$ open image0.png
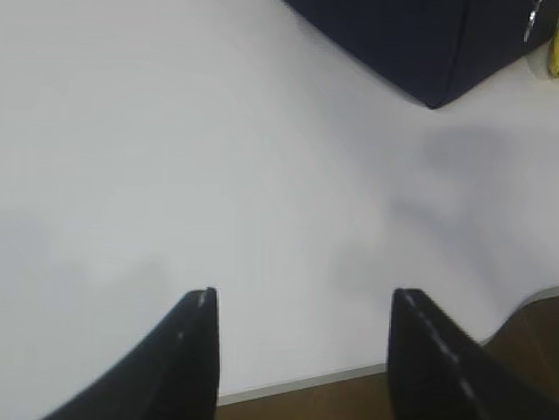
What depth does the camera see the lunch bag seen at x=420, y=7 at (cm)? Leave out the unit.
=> 30.2
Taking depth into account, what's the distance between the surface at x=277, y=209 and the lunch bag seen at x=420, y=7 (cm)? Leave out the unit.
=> 13.6
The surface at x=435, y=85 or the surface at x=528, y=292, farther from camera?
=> surface at x=435, y=85
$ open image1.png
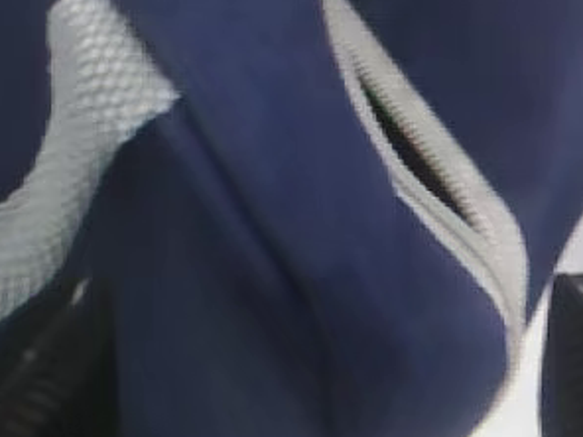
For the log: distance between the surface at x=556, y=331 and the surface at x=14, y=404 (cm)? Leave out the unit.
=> 6.2
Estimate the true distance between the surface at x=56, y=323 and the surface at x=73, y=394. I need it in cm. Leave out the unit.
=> 0.8
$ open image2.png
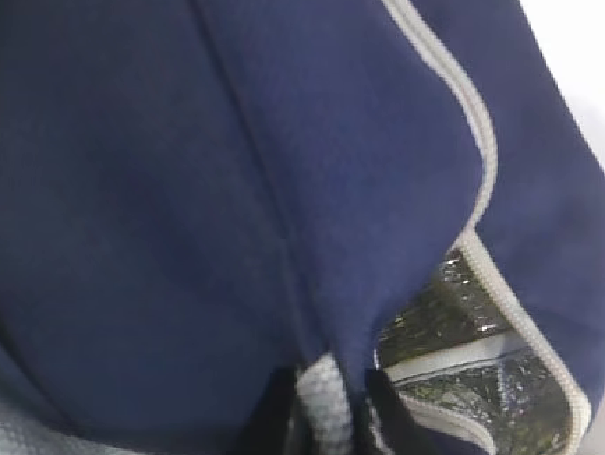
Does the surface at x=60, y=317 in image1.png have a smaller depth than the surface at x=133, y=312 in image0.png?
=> yes
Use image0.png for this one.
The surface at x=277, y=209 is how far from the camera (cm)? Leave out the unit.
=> 30.7
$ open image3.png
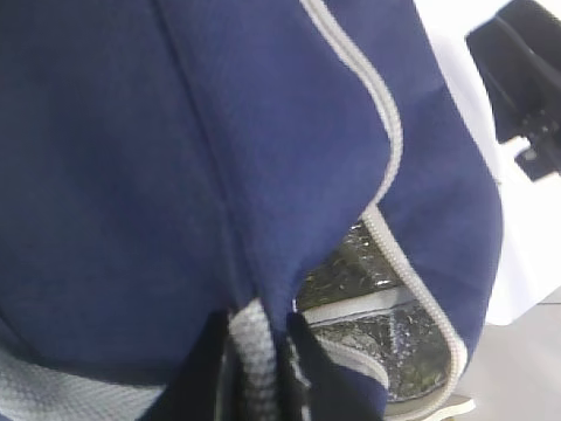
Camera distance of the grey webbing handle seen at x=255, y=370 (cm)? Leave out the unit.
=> 9.9
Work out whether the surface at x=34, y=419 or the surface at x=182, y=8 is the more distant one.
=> surface at x=34, y=419
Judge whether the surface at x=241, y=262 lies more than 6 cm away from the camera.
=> yes
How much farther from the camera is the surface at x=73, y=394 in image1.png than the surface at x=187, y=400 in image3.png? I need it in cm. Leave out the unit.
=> 2.1
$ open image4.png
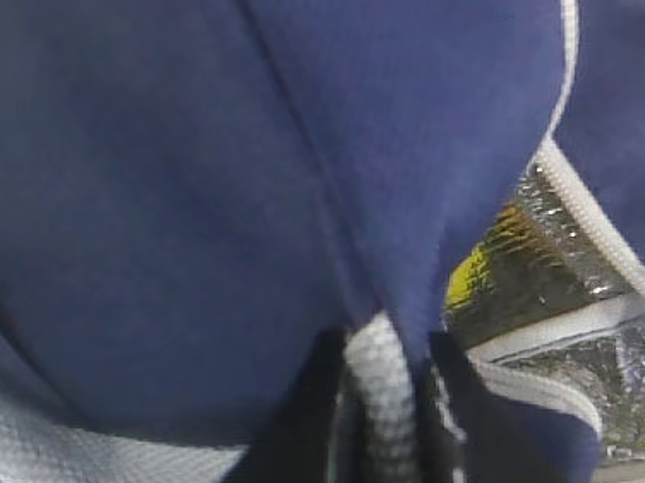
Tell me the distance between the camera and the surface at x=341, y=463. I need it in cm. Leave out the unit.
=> 8.5
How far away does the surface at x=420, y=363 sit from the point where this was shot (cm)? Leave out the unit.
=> 10.4
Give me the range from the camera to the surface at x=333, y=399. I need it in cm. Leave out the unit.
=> 9.5
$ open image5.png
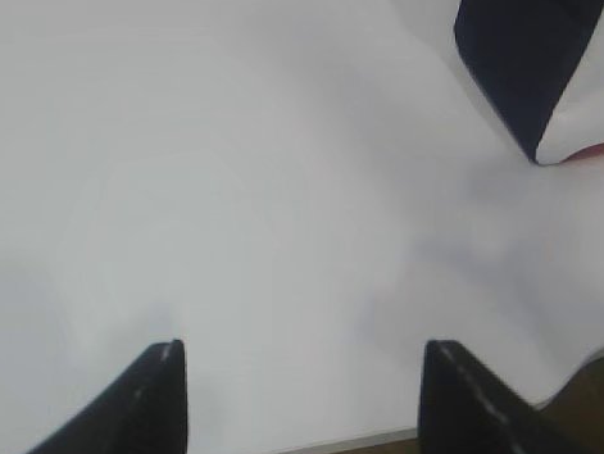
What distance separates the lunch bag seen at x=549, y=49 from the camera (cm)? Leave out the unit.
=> 38.5
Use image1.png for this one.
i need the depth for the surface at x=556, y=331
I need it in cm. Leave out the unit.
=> 11.7
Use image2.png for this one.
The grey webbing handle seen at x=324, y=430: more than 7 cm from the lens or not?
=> yes
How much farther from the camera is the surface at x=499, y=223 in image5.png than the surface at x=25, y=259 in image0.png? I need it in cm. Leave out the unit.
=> 11.0
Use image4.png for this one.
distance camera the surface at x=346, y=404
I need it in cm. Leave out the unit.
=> 9.7
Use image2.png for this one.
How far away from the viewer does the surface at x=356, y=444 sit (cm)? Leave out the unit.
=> 9.5
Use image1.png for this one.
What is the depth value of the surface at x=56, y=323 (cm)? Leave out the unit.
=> 10.3
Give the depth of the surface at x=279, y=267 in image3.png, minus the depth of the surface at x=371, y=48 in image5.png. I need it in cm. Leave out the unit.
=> -40.3
